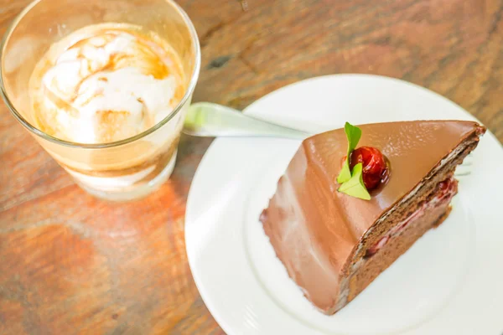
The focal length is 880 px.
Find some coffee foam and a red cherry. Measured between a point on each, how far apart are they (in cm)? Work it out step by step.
Coffee foam: at (104, 86), depth ~ 42.9 cm
Red cherry: at (369, 165), depth ~ 39.5 cm
Gap in the image plane ~ 13.0 cm
Depth gap = 42.9 - 39.5 = 3.4 cm
Straight-line distance = sqrt(gap in the image plane**2 + depth gap**2) = sqrt(13.0**2 + 3.4**2) = 13.4 cm
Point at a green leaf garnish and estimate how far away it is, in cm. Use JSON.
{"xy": [351, 146], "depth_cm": 39.6}
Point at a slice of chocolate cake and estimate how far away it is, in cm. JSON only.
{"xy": [357, 224], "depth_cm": 39.9}
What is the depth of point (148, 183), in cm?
46.0
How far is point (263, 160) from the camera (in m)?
0.467
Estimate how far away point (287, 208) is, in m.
0.436
